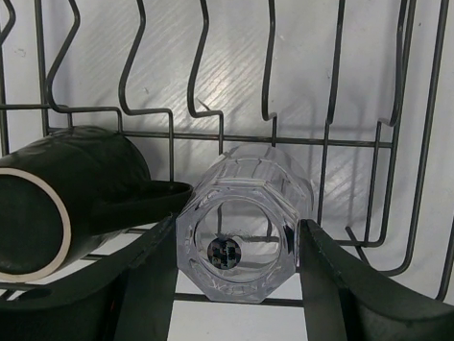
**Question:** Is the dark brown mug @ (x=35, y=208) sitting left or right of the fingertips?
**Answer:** left

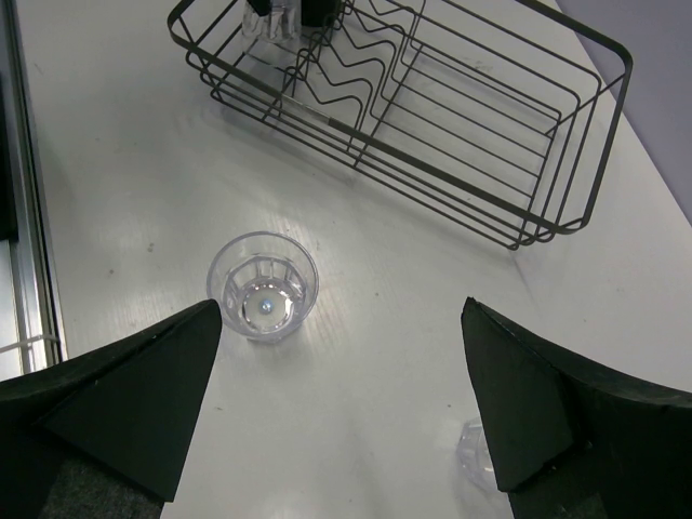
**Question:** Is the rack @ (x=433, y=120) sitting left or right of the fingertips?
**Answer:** right

